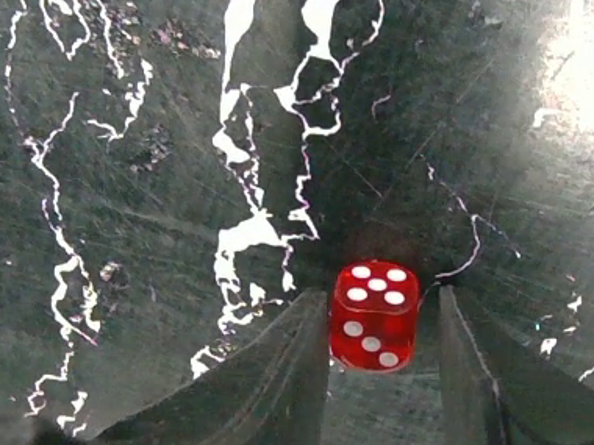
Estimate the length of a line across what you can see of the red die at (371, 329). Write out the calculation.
Physical span: about 2.3 cm
Edges: (369, 370), (377, 261)
Span in the image = sqrt((377 - 369)^2 + (370 - 261)^2) = 109 px
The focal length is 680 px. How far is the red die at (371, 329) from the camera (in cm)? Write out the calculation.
Distance from the camera = focal length * physical span / span in the image = 680 * 2.3 / 109 = 14.3 cm
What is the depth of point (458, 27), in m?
0.122
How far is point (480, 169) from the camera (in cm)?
13.6
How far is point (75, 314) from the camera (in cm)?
16.5
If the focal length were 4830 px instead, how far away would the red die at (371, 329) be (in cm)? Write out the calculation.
Distance from the camera = focal length * physical span / span in the image = 4830 * 2.3 / 109 = 101.9 cm
